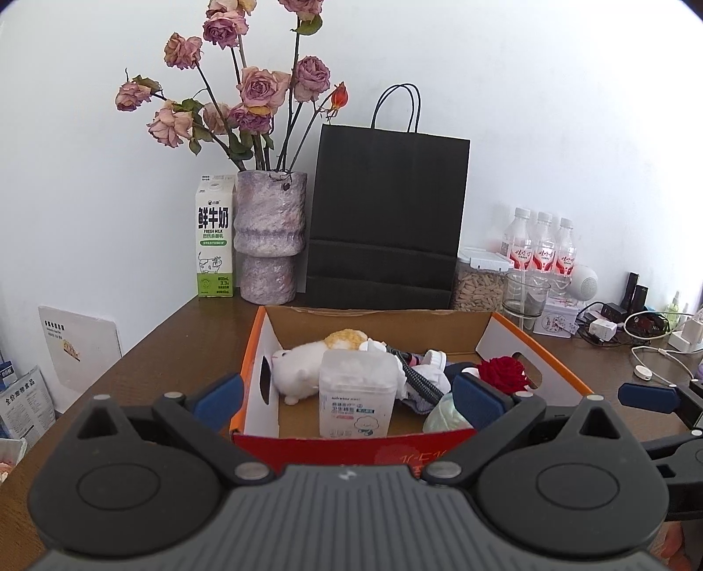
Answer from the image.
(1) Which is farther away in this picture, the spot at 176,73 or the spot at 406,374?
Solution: The spot at 176,73.
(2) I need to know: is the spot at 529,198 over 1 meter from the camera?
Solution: No.
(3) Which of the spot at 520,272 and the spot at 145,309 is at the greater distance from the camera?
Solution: The spot at 145,309.
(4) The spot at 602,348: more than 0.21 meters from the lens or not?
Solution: Yes.
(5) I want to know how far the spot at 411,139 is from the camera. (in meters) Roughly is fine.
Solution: 0.50 meters.
